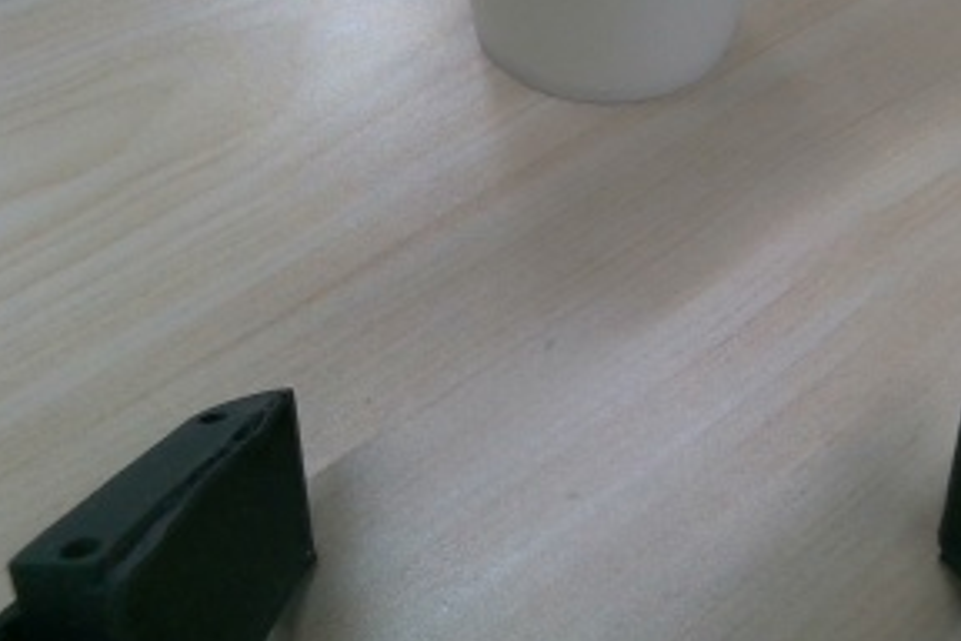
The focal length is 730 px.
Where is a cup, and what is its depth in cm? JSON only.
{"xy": [605, 38], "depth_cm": 12.9}
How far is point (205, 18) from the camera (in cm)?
15.3
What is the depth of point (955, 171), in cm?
13.3
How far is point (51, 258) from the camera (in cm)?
12.4
